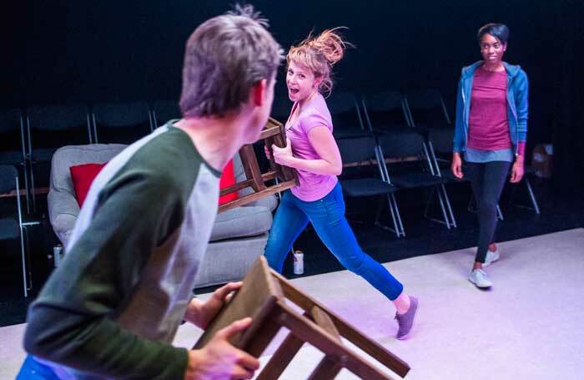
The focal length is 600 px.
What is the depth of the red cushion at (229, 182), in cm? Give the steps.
Edge pixels: (229, 161), (229, 202)
Physical span: about 29.5 cm
Span in pixels = 202 - 161 = 41 px
Distance = focal length * physical span / span in pixels = 600 * 29.5 / 41 = 431.7 cm
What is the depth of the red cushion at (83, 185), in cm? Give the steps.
Edge pixels: (106, 162), (80, 207)
Physical span: about 34.1 cm
Span in pixels = sqrt((106 - 80)^2 + (207 - 162)^2) = 52 px
Distance = focal length * physical span / span in pixels = 600 * 34.1 / 52 = 393.5 cm
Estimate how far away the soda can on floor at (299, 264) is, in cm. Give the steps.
Edge pixels: (298, 250), (299, 275)
Physical span: about 17.4 cm
Span in pixels = sqrt((299 - 298)^2 + (275 - 250)^2) = 25 px
Distance = focal length * physical span / span in pixels = 600 * 17.4 / 25 = 417.6 cm
